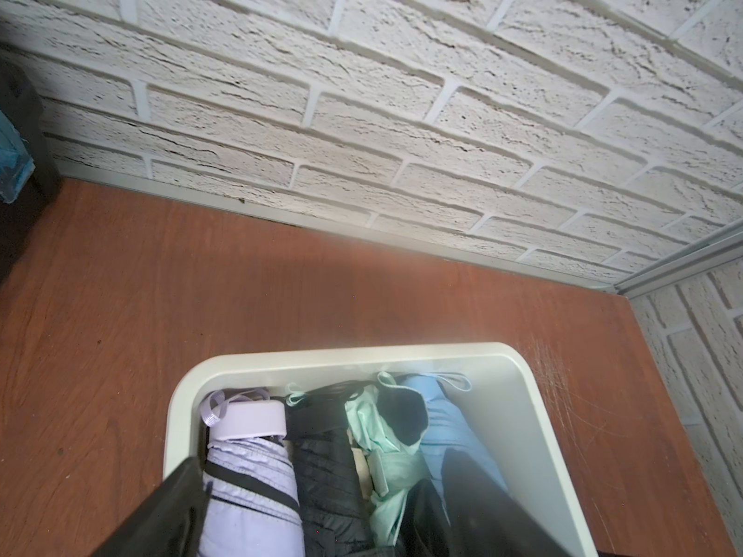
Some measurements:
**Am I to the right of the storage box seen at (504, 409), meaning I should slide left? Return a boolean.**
false

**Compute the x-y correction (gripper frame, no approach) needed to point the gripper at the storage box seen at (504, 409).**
right 16.3 cm / down 13.9 cm

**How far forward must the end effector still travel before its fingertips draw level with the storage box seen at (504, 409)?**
14.9 cm

